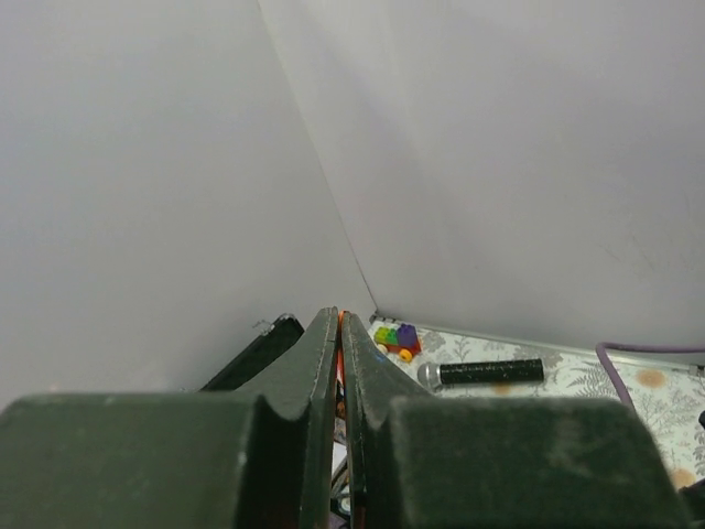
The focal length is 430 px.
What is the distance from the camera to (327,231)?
3.203 ft

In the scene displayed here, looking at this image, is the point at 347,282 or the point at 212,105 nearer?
the point at 212,105

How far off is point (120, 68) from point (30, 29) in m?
0.11

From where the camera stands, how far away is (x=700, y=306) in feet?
2.21

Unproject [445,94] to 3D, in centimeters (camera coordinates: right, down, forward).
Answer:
(16.5, -28.3, 69.8)

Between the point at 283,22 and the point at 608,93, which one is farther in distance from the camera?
the point at 283,22

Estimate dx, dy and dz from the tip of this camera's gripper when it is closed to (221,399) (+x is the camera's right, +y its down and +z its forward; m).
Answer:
(-0.008, -0.008, -0.115)

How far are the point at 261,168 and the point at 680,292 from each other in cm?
74.2

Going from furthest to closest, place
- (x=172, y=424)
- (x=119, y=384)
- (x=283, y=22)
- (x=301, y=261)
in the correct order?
(x=301, y=261) → (x=283, y=22) → (x=119, y=384) → (x=172, y=424)

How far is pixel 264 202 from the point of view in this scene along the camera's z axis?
83.5 cm

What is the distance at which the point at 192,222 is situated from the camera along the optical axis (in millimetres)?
721

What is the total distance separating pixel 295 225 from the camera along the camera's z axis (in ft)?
2.96

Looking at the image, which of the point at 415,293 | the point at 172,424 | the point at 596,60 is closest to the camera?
the point at 172,424

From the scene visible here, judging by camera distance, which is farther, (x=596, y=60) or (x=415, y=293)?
(x=415, y=293)

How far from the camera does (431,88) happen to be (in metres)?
0.71

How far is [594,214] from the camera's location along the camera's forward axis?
68.1 centimetres

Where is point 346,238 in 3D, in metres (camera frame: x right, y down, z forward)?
(0.006, -0.071, 1.026)

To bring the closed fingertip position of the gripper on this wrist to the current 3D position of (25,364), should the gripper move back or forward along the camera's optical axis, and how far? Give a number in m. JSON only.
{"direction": "forward", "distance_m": 0.402}

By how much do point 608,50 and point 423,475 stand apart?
68.0cm

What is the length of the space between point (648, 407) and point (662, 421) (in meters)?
0.03

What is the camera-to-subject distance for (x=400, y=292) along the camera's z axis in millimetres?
1045

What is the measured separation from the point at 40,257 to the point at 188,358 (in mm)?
274

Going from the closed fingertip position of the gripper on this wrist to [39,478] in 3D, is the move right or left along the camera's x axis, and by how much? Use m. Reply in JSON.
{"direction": "left", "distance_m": 0.020}

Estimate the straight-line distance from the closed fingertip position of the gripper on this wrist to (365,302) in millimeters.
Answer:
954

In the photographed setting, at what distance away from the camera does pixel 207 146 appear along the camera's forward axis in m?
0.73

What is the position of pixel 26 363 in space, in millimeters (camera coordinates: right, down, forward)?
(-410, 122, 553)

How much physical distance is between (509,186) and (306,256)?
0.43 m
